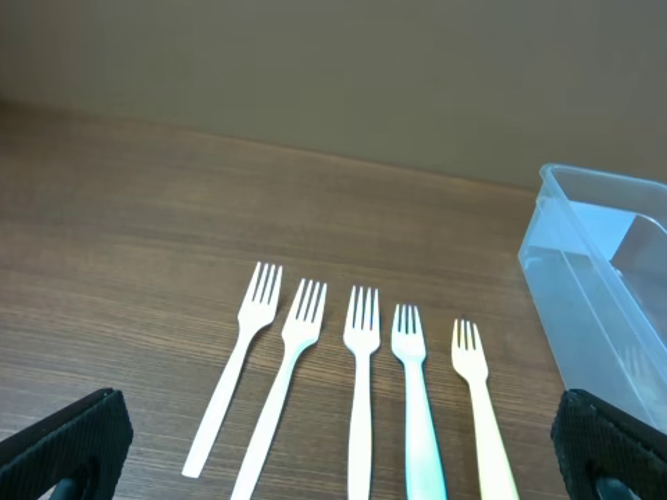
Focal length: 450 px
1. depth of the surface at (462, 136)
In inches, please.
The camera sees the surface at (462, 136) at a depth of 23 inches.
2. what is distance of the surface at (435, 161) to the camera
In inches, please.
From where the picture was taken, the surface at (435, 161) is about 24 inches away.
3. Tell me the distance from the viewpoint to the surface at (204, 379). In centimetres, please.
Relative to the camera, the surface at (204, 379) sits at a depth of 30 centimetres.
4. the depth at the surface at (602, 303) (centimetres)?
The estimated depth of the surface at (602, 303) from the camera is 29 centimetres.
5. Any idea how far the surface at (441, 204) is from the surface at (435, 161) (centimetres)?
distance from the surface at (441, 204) to the surface at (435, 161) is roughly 9 centimetres
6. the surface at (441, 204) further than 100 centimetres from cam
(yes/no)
No
